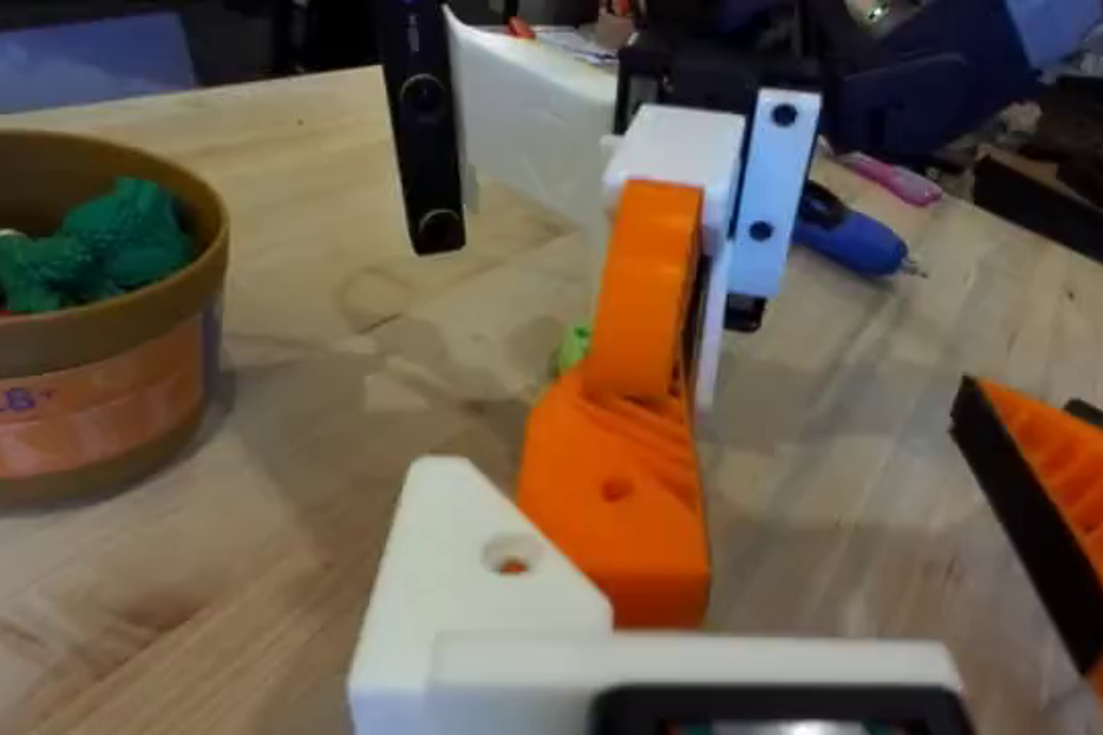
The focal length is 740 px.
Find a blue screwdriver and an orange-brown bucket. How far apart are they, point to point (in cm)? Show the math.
Blue screwdriver: pixel (840, 233), depth ≈ 64.3 cm
Orange-brown bucket: pixel (86, 376), depth ≈ 25.2 cm
Offset across the image ≈ 39.7 cm
Depth offset = 64.3 - 25.2 = 39.1 cm
Straight-line distance = √(offset across the image² + depth offset²) = √(39.7² + 39.1²) = 55.7 cm
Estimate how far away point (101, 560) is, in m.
0.277
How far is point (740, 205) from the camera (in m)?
0.242
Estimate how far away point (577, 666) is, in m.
0.085
